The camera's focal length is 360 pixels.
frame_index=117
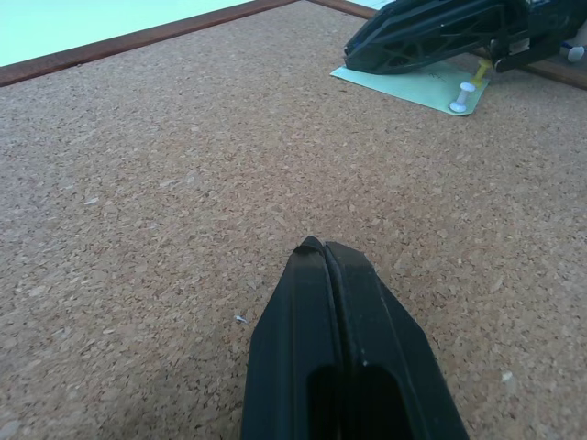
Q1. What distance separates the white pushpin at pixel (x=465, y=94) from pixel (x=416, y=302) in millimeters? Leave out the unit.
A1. 117

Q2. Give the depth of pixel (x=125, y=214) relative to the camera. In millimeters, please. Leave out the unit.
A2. 119

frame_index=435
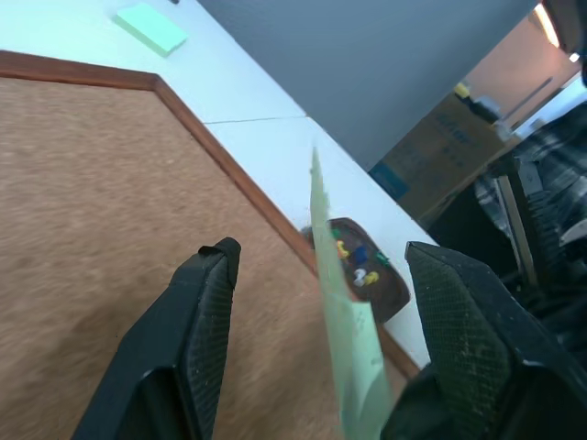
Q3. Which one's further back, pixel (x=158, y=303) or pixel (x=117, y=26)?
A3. pixel (x=117, y=26)

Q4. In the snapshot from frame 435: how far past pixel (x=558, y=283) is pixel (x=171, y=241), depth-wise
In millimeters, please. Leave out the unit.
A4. 45

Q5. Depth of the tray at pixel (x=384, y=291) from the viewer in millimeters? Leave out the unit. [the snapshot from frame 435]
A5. 281

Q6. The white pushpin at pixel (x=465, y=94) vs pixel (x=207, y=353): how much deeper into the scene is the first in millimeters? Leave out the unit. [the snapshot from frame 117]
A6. 80

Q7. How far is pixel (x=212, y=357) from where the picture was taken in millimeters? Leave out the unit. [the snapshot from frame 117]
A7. 88

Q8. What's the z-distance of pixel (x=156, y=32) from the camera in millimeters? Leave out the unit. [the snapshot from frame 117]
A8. 223

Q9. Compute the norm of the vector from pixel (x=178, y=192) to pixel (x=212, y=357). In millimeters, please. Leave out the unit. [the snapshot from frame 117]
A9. 63

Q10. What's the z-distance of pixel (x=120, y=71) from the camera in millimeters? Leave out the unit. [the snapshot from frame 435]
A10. 230

